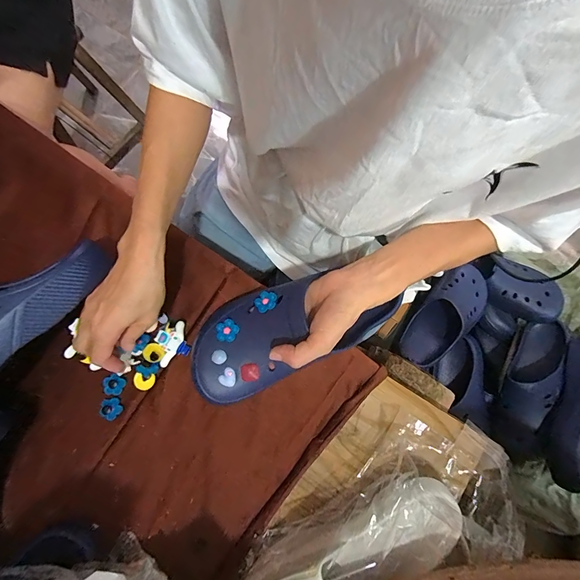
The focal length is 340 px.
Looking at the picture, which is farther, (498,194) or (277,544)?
(277,544)

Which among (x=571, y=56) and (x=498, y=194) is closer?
(x=571, y=56)

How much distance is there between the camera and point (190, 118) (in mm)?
370

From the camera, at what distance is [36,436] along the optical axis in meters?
0.398

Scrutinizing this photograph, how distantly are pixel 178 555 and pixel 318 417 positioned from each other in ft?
0.727

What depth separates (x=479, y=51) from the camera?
6.56 inches

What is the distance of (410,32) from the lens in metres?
0.171

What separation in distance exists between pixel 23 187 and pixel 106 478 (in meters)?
0.388

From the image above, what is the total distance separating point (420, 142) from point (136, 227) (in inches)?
10.58

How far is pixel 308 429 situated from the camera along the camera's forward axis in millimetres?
414

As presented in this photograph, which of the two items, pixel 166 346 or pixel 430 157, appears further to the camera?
pixel 166 346

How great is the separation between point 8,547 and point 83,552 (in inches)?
3.06

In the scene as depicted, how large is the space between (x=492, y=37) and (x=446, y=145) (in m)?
0.067

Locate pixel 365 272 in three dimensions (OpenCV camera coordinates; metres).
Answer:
(0.075, -0.017, 0.335)

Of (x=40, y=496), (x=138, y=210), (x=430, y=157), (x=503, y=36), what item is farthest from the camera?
(x=40, y=496)

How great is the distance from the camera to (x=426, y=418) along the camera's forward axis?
0.412 meters

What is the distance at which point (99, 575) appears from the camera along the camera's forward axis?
33.8 centimetres

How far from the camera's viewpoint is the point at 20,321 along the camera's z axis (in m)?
0.324

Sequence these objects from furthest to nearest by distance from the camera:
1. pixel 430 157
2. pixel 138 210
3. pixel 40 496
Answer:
1. pixel 40 496
2. pixel 138 210
3. pixel 430 157

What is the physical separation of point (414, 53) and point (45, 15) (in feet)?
2.202

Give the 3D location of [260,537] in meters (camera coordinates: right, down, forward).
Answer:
(-0.034, 0.285, 0.388)

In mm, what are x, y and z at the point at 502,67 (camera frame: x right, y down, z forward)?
(108, -113, 172)

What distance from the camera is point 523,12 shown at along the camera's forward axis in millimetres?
148
